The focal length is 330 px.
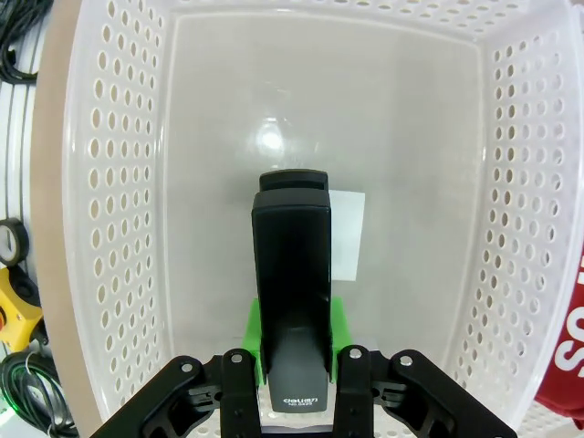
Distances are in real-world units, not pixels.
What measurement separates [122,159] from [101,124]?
0.023m

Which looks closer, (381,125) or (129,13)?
(129,13)

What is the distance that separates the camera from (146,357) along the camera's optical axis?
166 millimetres

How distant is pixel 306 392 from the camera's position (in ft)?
0.422

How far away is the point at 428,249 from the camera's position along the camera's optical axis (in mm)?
184

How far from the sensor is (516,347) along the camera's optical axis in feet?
0.455

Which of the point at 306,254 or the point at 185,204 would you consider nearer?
the point at 306,254

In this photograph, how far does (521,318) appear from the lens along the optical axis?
0.456ft

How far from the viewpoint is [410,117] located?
0.556ft

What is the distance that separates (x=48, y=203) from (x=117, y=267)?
3.70 inches

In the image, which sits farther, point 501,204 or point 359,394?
point 501,204

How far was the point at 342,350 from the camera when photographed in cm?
10.7

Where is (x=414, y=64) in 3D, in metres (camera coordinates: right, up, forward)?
(0.069, 0.092, 0.164)

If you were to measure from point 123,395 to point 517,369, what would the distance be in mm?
205

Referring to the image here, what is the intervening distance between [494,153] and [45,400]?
59.1cm

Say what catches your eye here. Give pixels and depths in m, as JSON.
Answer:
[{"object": "black stapler", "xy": [292, 273], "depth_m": 0.110}]

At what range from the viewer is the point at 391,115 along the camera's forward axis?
169 mm

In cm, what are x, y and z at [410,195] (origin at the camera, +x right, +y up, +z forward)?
(6.6, 1.7, 17.8)
